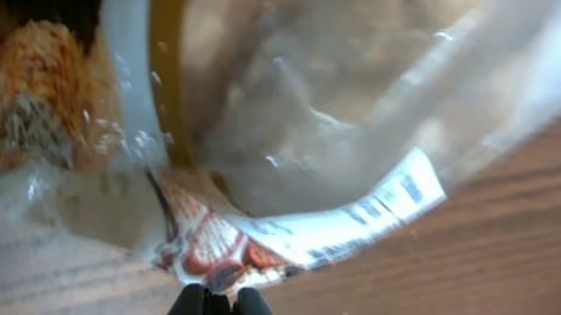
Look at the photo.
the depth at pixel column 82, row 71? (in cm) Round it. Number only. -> 9
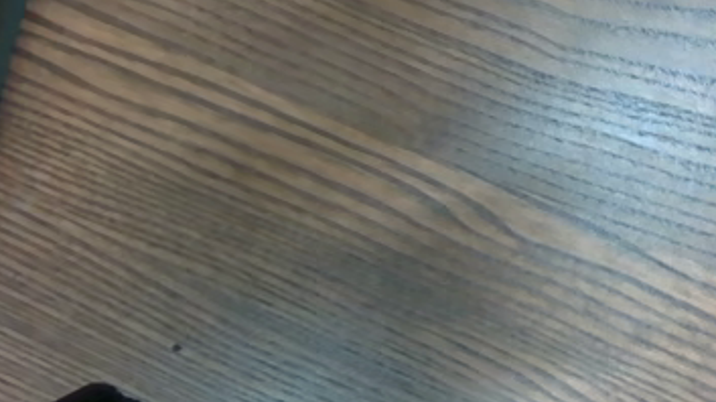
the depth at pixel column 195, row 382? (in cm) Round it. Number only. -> 25
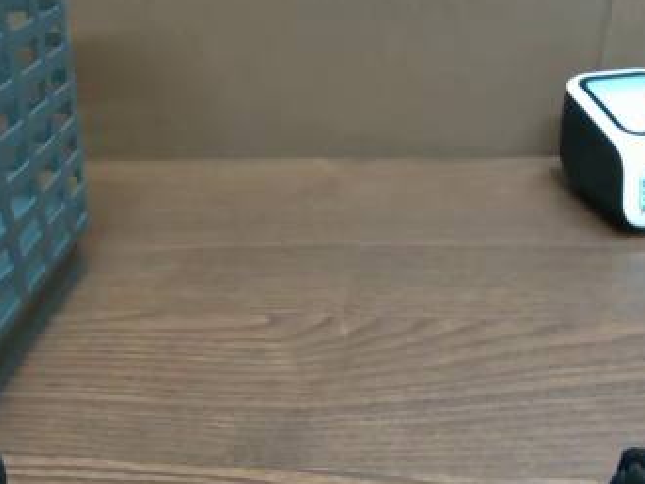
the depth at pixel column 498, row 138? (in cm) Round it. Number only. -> 61
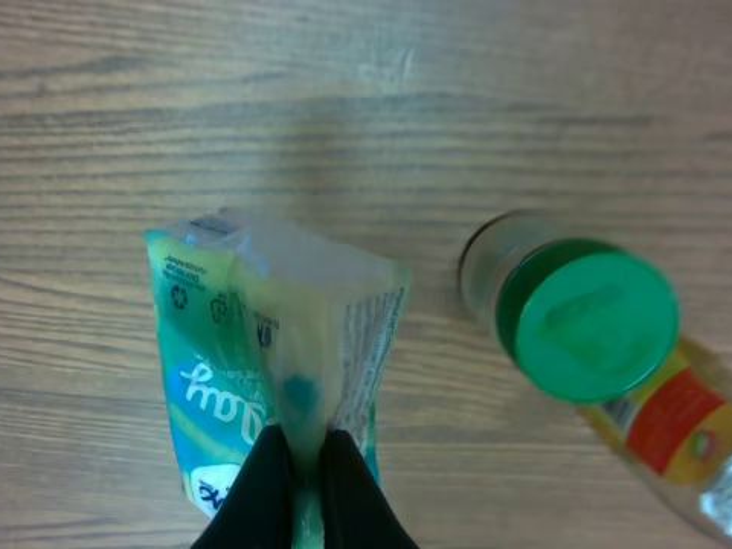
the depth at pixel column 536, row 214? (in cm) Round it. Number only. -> 27
